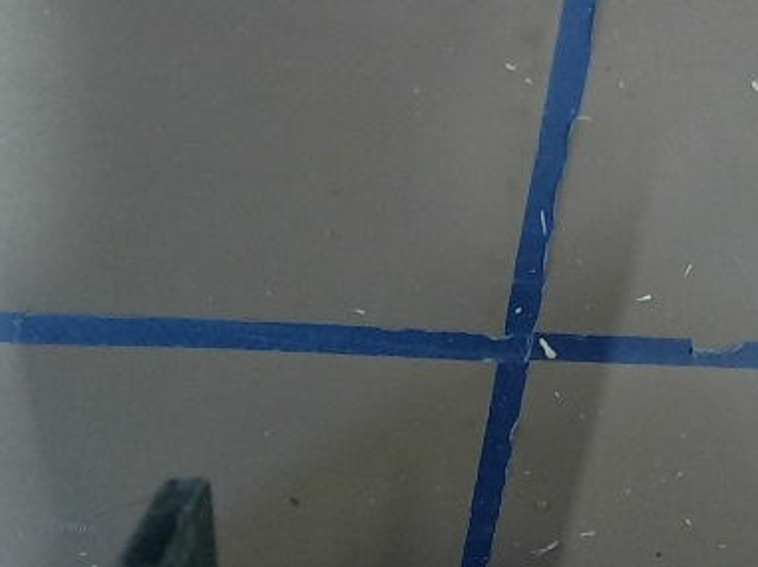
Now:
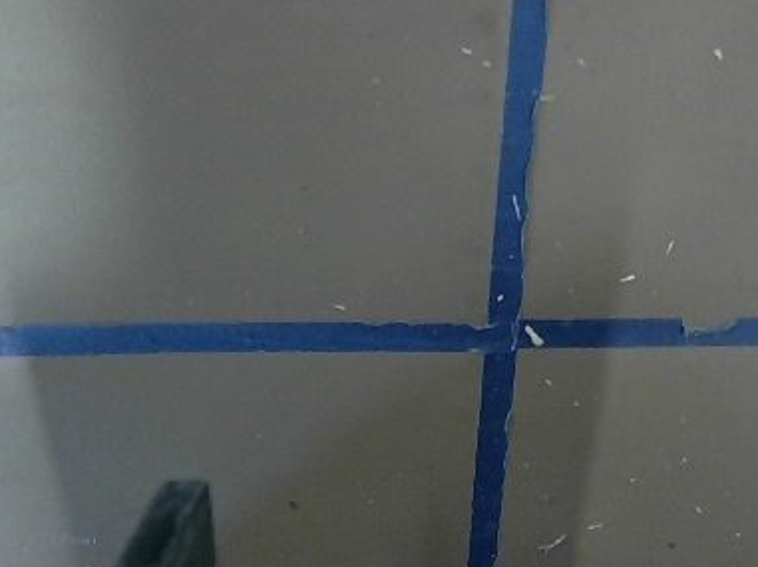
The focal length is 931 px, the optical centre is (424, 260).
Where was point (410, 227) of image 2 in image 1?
[437, 237]
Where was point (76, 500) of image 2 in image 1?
[75, 488]
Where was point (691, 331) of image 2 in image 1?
[699, 351]
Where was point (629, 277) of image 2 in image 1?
[646, 297]
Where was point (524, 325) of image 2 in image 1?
[539, 337]
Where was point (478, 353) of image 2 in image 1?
[491, 362]
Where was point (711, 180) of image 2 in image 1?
[734, 207]
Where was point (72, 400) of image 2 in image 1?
[80, 390]
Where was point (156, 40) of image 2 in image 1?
[197, 35]
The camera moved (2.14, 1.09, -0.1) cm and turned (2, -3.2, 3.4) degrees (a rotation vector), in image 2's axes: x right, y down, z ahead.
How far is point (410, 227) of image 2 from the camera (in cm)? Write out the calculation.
In image 1: (437, 237)
Lens distortion: small
With the camera's turn undone = (437, 237) rotated by (-2, 3.2, -3.4) degrees = (489, 267)
Parallax in x = 489 - 410 = 79 px
Pixels from centre = 489 - 424 = 65 px
Depth = (focal length × move right - pixels from centre × move ahead) / parallax = (931 × 2.14 - 65 × (-0.1)) / 79 = (1992.34 - (-6.5)) / 79 = 1998.84 / 79 = 25.3 cm
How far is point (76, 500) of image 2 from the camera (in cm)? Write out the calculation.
In image 1: (75, 488)
Lens distortion: small
With the camera's turn undone = (75, 488) rotated by (-2, 3.2, -3.4) degrees = (145, 537)
Parallax in x = 145 - 76 = 69 px
Pixels from centre = 145 - 424 = -279 px
Depth = (focal length × move right - pixels from centre × move ahead) / parallax = (931 × 2.14 - (-279) × (-0.1)) / 69 = (1992.34 - 27.9) / 69 = 1964.44 / 69 = 28.5 cm
